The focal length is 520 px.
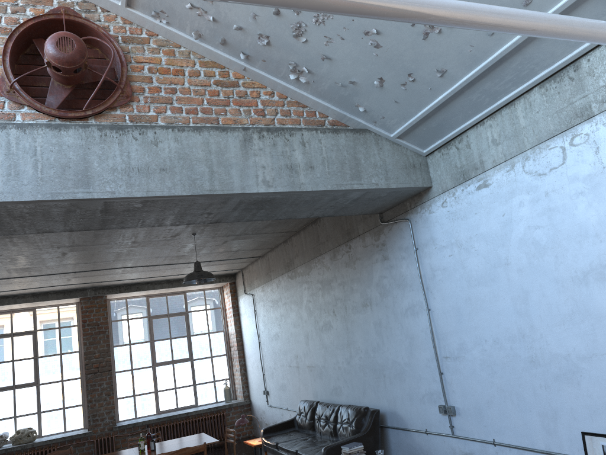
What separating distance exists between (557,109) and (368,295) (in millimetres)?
3649

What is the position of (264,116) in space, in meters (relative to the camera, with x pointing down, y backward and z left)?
(-1.12, -5.28, 0.39)

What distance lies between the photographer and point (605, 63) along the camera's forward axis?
3.80m

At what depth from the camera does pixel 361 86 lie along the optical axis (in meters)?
5.01

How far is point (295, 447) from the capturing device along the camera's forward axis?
7327 millimetres

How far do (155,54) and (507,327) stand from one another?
418 centimetres

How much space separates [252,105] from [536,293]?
3.17m

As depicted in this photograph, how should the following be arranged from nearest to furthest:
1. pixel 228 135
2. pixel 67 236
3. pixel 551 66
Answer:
1. pixel 551 66
2. pixel 228 135
3. pixel 67 236

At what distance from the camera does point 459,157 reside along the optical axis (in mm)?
5295

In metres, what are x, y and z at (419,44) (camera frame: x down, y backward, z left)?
(-1.51, -4.31, -0.96)

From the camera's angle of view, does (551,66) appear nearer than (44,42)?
Yes

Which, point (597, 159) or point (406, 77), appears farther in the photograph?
point (406, 77)

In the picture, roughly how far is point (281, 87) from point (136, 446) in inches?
370

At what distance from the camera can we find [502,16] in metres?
1.97

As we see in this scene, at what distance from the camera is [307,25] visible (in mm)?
4463

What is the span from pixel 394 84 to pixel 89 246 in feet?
17.8

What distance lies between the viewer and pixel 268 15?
447 cm

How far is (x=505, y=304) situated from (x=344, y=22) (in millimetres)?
2888

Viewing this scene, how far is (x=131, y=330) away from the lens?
12.8 m

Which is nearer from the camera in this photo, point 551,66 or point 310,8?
point 310,8

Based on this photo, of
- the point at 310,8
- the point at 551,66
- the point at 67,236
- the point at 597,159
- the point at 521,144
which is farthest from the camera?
the point at 67,236

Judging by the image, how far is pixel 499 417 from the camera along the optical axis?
499cm

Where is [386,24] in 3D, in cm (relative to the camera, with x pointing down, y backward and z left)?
(-163, -422, -67)
